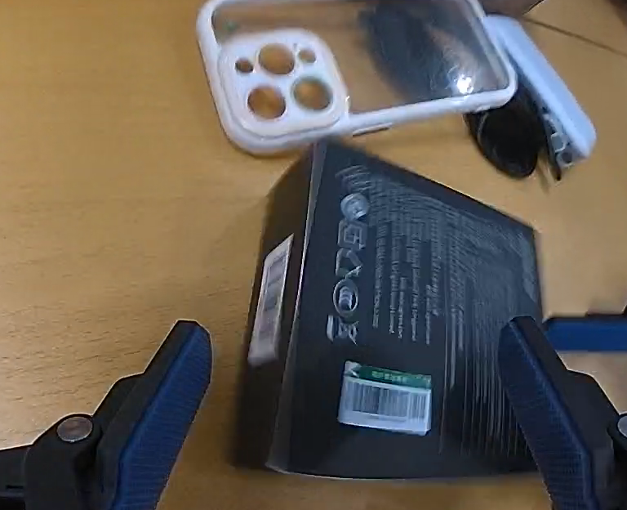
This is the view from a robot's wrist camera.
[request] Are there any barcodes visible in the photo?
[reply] Yes, there are barcode labels in view.
[request] Which sits closer to the camera, the point at (192,2) or the black box seen at (402,320), in this frame?
[reply] the black box seen at (402,320)
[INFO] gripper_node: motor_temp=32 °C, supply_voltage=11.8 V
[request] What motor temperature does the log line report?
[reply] The log line reports a motor temperature of 32 °C.
[request] For this image, is the camera closer to the point at (277,257) or not, when compared with the point at (544,377)?
[reply] no
[request] Estimate the camera's range to the point at (91,157). Measure in cm.
[reply] 16 centimetres
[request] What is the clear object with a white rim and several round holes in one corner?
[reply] A phone case
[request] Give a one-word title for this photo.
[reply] Packaging
[request] Does the point at (155,310) lie farther from the camera than the point at (620,294)?
[reply] no
